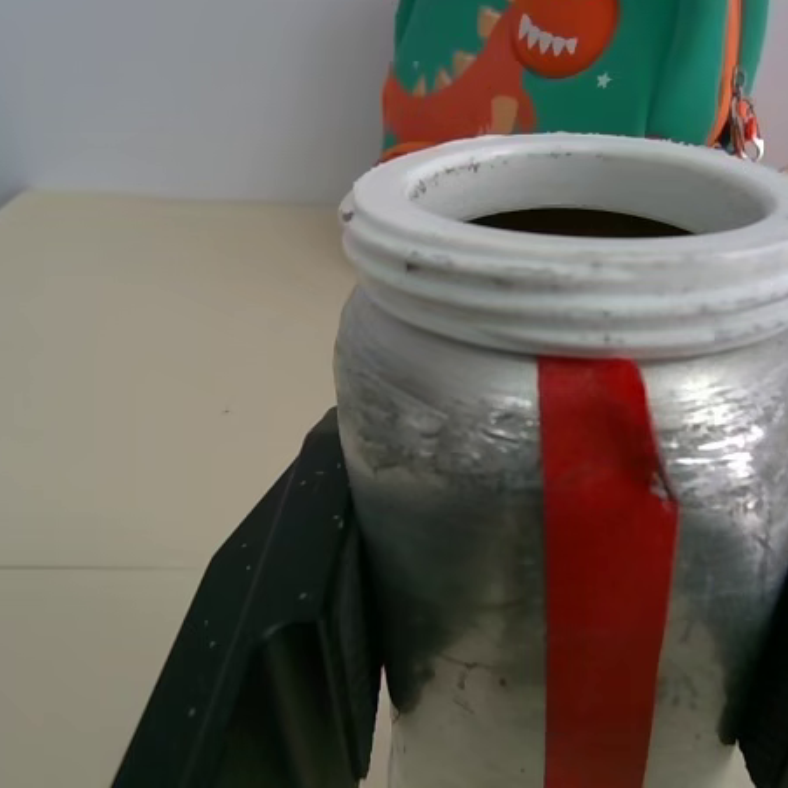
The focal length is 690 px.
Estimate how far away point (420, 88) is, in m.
0.431
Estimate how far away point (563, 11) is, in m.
0.375
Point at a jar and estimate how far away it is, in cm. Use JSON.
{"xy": [462, 303], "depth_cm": 5.4}
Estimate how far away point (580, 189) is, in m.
0.074
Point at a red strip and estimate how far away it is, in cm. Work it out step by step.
Location: (608, 509)
Edges: (547, 573), (671, 571)
Apparent size = √((671 - 547)² + (573 - 571)²) = 124 px
Physical size ≈ 1.0 cm
Distance from the camera = focal length × physical size / apparent size = 690 × 1.0 / 124 = 5.6 cm
